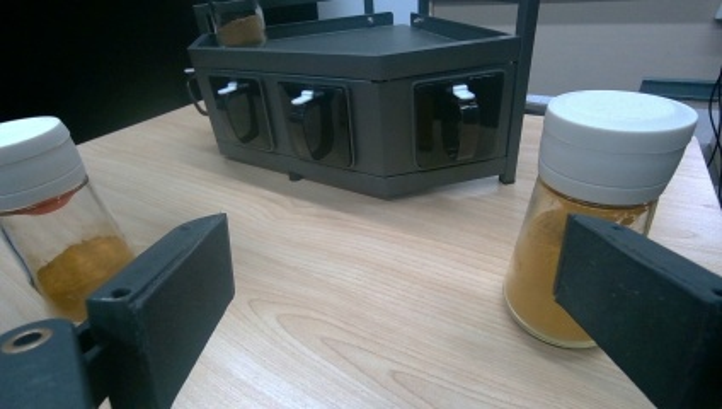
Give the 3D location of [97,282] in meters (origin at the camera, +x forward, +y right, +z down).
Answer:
(0.223, -0.159, 0.047)

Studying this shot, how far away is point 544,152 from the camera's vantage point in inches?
6.75

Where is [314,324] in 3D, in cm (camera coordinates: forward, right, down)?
(24.7, -3.1, 8.0)

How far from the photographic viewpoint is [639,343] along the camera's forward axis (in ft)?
0.24

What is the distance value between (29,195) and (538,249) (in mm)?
268

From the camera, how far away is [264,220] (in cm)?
35.7

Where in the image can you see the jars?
(596, 212)

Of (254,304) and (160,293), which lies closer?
(160,293)

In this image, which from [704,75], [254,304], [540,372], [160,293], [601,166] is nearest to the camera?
[160,293]

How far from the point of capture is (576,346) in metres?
0.20

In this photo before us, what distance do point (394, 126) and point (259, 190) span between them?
0.17 meters

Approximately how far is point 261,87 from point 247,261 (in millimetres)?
175

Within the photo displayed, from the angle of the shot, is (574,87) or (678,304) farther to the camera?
(574,87)

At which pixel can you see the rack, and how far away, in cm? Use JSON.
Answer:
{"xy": [358, 103], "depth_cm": 31.4}

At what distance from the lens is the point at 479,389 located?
194 millimetres

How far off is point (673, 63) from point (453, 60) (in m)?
1.40

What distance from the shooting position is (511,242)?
0.29 meters

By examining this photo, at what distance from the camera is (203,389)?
0.21 metres

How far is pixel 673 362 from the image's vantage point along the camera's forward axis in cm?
6.5
